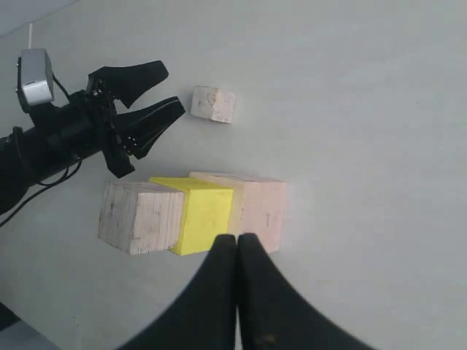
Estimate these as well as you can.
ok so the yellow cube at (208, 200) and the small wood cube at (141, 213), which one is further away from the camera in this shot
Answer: yellow cube
